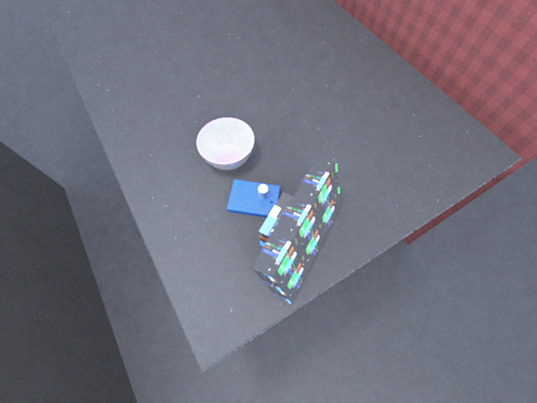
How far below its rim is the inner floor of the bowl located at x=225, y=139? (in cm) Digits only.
4.4
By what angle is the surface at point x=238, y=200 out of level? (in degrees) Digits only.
0
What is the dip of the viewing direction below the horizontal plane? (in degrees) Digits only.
64
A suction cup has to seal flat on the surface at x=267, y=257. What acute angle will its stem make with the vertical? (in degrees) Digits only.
17
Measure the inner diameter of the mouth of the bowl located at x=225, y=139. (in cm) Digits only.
8.5
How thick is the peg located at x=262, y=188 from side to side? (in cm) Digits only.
1.4
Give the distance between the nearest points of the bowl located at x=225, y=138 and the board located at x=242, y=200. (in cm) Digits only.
1.7
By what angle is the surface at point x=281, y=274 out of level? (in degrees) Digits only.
73
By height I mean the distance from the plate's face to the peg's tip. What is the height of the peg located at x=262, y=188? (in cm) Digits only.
2.3
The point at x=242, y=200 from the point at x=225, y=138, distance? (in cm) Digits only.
12.3
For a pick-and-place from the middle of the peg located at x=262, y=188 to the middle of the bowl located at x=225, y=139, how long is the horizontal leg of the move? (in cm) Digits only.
10.0
